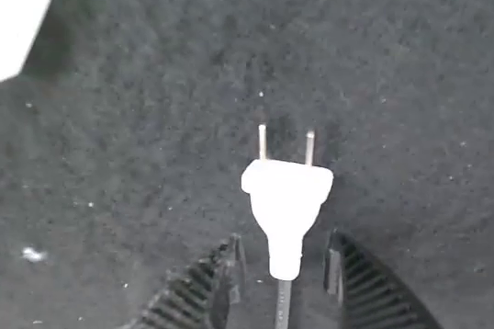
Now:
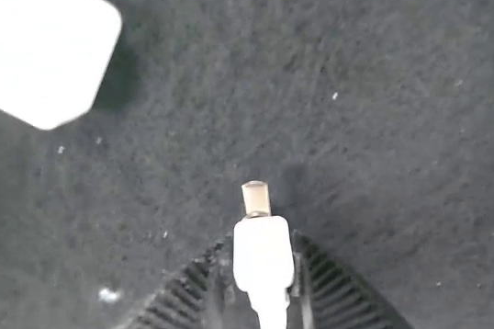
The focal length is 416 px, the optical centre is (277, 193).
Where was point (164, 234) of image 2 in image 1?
[89, 205]
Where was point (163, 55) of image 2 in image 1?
[94, 30]
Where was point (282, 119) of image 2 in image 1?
[208, 109]
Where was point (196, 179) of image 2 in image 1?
[121, 156]
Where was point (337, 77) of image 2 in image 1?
[264, 77]
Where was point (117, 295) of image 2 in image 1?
[41, 256]
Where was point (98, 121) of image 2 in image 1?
[28, 86]
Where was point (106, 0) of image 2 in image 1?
out of view
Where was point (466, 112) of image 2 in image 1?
[389, 130]
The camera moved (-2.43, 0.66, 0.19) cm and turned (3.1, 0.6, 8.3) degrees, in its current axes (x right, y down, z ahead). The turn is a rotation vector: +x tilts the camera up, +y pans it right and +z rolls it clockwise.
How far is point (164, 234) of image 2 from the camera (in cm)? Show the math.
In image 1: (89, 205)
Lens distortion: small
With the camera's turn undone = (89, 205) rotated by (-3.1, -0.6, -8.3) degrees = (88, 255)
Parallax in x = 88 − 164 = -76 px
Pixels from centre = 88 − 277 = -189 px
Depth = (focal length × move right − pixels from centre × move ahead) ÷ parallax = (416 × (-2.43) − (-189) × 0.19) ÷ (-76) = (-1010.88 − (-35.91)) ÷ (-76) = -974.97 ÷ (-76) = 12.8 cm
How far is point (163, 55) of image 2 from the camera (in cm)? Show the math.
In image 1: (94, 30)
Lens distortion: small
With the camera's turn undone = (94, 30) rotated by (-3.1, -0.6, -8.3) degrees = (72, 82)
Parallax in x = 72 − 163 = -91 px
Pixels from centre = 72 − 277 = -205 px
Depth = (focal length × move right − pixels from centre × move ahead) ÷ parallax = (416 × (-2.43) − (-205) × 0.19) ÷ (-91) = (-1010.88 − (-38.95)) ÷ (-91) = -971.93 ÷ (-91) = 10.7 cm
